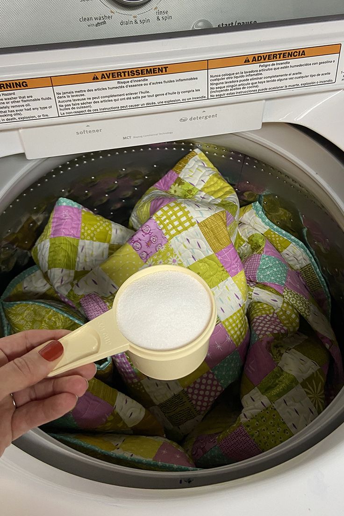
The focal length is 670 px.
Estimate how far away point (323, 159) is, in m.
0.723
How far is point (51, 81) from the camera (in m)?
0.606
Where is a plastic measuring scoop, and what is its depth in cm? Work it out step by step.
Pixel: (116, 342)
Endpoints: (39, 348), (212, 330)
Apparent size = sqrt((212 - 39)^2 + (348 - 330)^2) = 174 px
Actual size: about 16.0 cm
Distance from the camera = focal length * actual size / apparent size = 670 * 16.0 / 174 = 61.6 cm
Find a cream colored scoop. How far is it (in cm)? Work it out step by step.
Pixel: (142, 348)
Endpoints: (40, 347), (215, 310)
Apparent size = sqrt((215 - 40)^2 + (347 - 310)^2) = 179 px
Actual size: about 16.6 cm
Distance from the camera = focal length * actual size / apparent size = 670 * 16.6 / 179 = 62.1 cm
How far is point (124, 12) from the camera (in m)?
0.615
